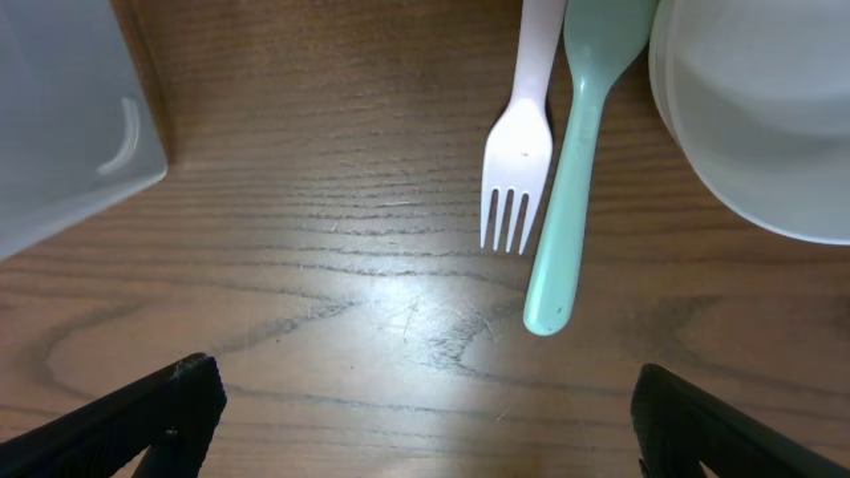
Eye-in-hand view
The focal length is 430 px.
Is the white fork less than 5 cm away from the gripper tips or not? -> no
